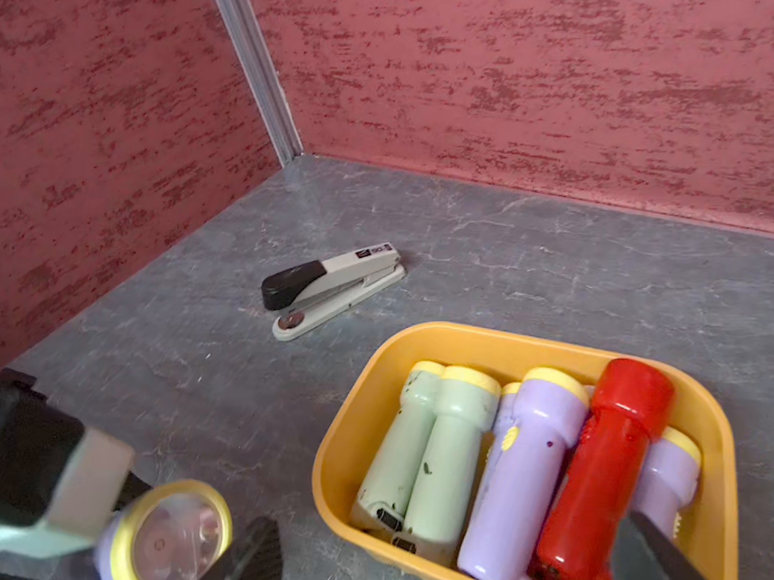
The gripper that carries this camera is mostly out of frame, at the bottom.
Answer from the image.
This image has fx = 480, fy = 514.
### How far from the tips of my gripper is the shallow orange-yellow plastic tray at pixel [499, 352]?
Around 0.280 m, I'd say.

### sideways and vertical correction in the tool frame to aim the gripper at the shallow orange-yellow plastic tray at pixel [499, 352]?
Shift 0.043 m right and 0.129 m down.

